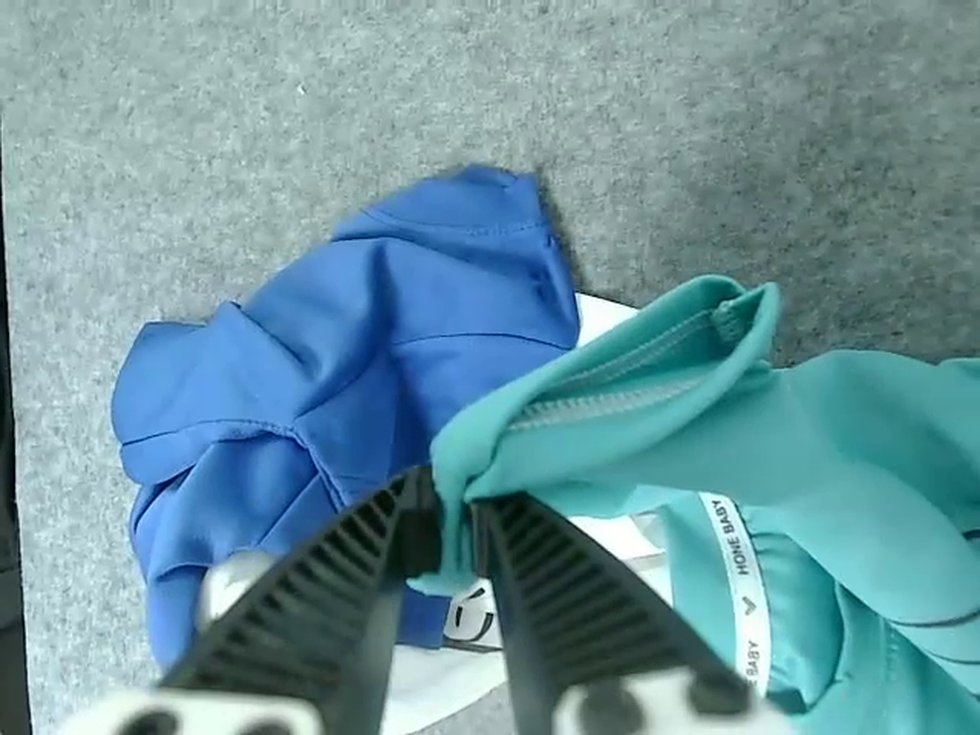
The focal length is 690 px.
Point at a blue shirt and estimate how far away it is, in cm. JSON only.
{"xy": [337, 383], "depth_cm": 24.3}
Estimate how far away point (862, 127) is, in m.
0.253
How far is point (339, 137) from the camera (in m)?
0.324
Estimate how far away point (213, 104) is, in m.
0.348
